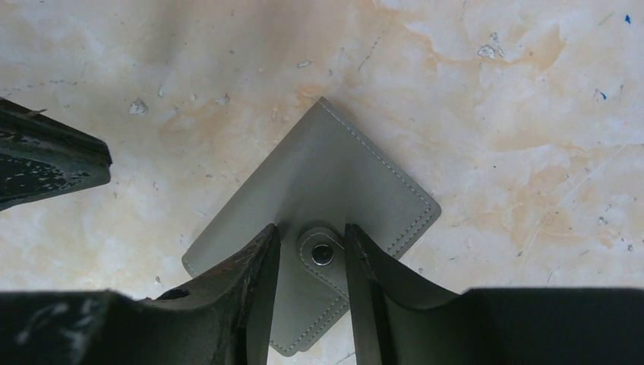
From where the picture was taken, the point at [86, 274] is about 17.5 cm away.
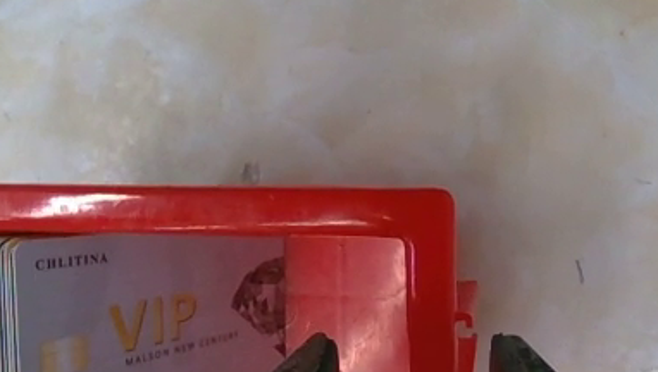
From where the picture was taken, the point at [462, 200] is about 22.3 cm away.
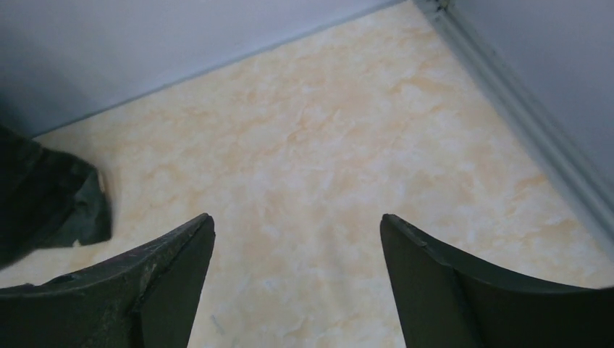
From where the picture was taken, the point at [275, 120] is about 42.8 cm away.
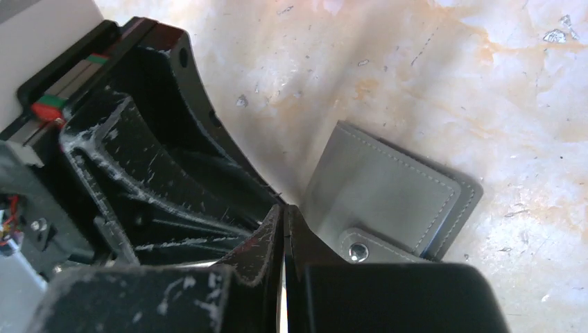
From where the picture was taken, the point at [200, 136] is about 13.9 cm away.
